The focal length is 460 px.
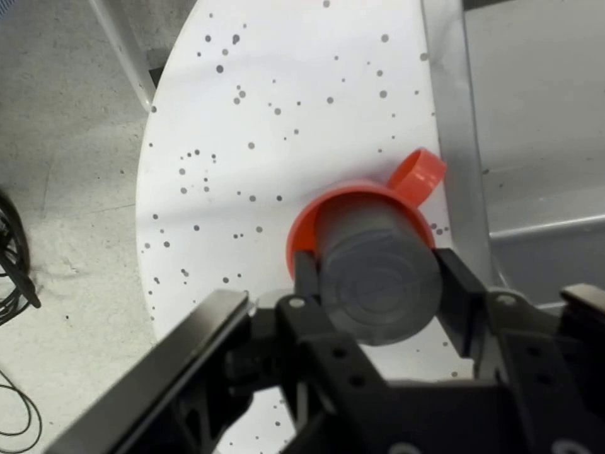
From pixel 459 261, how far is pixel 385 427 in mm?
90

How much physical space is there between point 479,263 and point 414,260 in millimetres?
69

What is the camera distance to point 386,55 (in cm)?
18.9

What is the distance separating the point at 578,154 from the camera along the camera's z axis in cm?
24.4

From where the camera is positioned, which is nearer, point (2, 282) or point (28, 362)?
point (2, 282)

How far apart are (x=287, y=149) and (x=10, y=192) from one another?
854 millimetres

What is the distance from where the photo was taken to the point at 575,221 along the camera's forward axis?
0.251 metres

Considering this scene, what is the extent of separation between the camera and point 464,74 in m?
0.180

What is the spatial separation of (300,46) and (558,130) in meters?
0.144

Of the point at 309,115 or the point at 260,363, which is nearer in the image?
the point at 260,363

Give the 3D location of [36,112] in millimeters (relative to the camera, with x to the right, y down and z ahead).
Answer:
(-464, -200, 807)

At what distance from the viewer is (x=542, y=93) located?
0.773 ft

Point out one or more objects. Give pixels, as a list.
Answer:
- ring handle (417, 178)
- orange-red cup (301, 235)

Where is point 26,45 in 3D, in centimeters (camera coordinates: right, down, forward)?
(-45.9, -30.3, 77.0)

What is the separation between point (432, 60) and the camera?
0.182 m

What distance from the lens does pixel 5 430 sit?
43.07 inches

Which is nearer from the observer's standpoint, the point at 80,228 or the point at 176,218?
the point at 176,218

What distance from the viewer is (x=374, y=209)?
0.526 feet
